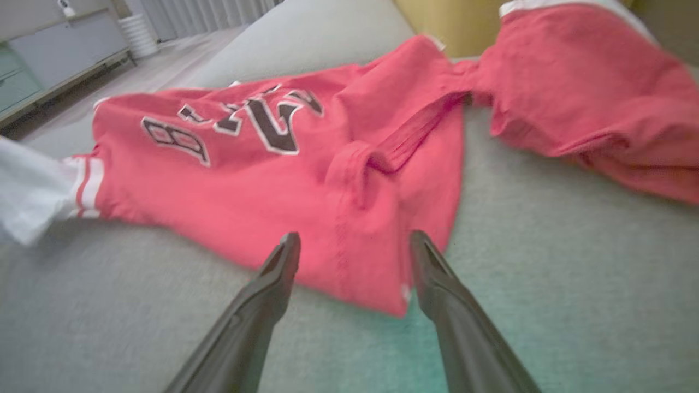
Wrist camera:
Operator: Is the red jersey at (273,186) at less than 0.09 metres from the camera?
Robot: nope
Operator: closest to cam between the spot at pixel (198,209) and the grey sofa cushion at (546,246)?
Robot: the grey sofa cushion at (546,246)
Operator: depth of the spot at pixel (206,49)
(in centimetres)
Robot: approximately 252.2 centimetres
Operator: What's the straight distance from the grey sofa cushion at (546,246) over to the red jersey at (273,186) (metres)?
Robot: approximately 0.173 metres
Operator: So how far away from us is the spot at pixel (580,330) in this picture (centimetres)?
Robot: approximately 12.1 centimetres
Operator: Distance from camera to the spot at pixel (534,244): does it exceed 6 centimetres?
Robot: yep
